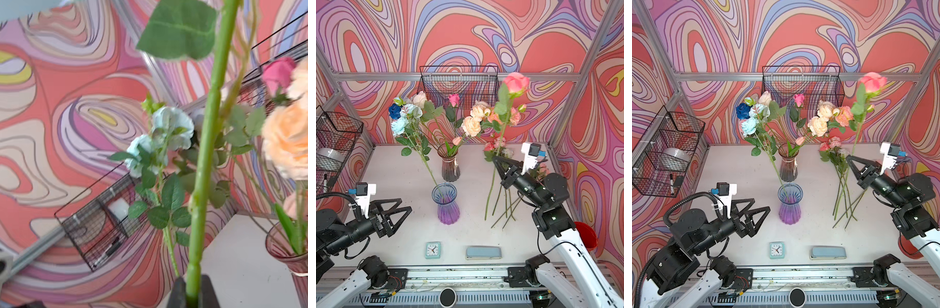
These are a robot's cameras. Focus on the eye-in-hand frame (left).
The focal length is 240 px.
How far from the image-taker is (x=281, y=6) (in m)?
0.496

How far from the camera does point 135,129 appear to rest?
896 millimetres

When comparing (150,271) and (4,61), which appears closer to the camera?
(4,61)

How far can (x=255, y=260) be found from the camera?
0.676 meters

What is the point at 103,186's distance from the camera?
0.833 m

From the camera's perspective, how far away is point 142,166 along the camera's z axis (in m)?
0.427

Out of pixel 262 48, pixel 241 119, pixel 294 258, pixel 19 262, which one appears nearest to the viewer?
pixel 294 258

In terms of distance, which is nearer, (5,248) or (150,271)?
(5,248)

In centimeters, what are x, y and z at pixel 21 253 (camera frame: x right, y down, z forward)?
(-35.5, 25.5, 72.6)

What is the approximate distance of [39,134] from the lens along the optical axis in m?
0.777

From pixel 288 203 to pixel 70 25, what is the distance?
2.752 feet

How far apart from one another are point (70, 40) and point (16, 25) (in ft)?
0.476

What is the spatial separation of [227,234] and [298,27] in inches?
26.62

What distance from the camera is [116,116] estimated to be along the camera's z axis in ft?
2.873

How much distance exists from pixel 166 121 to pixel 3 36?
2.076 ft

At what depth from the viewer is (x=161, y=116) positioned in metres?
0.407

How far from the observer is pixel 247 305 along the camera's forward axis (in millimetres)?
573

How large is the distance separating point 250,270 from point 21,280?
0.641 m

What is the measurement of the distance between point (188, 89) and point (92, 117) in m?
0.347

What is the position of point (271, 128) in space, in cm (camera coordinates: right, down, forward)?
(12.0, -2.4, 23.0)

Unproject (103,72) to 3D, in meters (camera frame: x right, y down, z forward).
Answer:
(-0.168, -0.265, 0.871)

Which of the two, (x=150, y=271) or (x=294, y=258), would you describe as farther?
(x=150, y=271)

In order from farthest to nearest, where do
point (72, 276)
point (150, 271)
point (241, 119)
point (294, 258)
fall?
1. point (150, 271)
2. point (72, 276)
3. point (241, 119)
4. point (294, 258)
